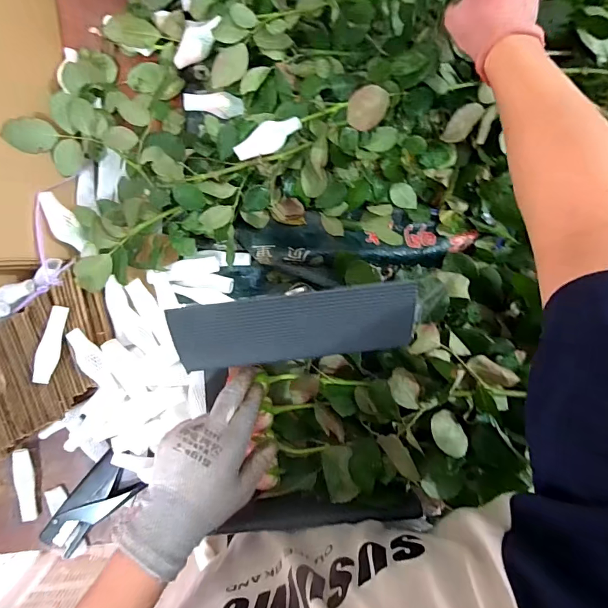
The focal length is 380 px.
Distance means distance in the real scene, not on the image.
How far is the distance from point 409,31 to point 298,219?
0.26 metres

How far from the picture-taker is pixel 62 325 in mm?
464

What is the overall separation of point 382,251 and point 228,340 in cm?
25.5

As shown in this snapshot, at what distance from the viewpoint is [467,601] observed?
21.1cm

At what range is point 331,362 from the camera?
0.43 metres

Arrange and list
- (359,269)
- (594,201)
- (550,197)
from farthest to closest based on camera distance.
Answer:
(359,269) > (550,197) > (594,201)

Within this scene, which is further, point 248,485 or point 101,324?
point 101,324

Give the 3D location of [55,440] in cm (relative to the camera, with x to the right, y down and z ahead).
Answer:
(-33.3, 18.2, 51.3)

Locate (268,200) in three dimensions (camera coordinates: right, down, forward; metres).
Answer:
(-0.045, -0.130, 0.474)

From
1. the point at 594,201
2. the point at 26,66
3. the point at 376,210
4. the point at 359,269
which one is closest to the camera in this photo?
the point at 594,201

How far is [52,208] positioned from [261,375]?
335 mm

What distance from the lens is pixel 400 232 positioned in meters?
0.54

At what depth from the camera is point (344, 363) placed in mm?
426

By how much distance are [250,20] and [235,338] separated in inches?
15.87

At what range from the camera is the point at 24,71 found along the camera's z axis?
0.69m

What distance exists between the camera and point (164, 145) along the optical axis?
460mm

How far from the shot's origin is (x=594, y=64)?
534 millimetres

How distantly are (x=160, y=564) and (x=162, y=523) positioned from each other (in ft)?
0.09

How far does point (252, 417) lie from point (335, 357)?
116 millimetres

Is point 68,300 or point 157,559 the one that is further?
point 68,300

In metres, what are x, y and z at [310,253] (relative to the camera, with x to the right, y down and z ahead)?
(0.007, -0.064, 0.481)

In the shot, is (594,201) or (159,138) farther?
(159,138)

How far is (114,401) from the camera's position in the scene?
0.48 meters
